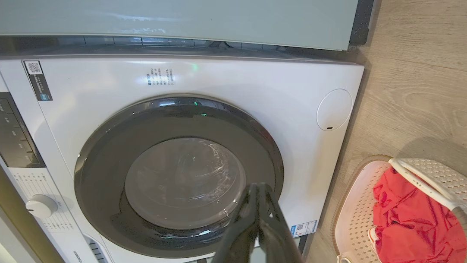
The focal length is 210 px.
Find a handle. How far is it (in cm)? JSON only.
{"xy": [438, 193], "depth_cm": 27.3}
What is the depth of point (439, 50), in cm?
39.2
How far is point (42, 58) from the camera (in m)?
0.354
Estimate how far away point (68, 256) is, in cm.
55.5
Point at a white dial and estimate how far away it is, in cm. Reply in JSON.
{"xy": [41, 205], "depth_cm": 45.2}
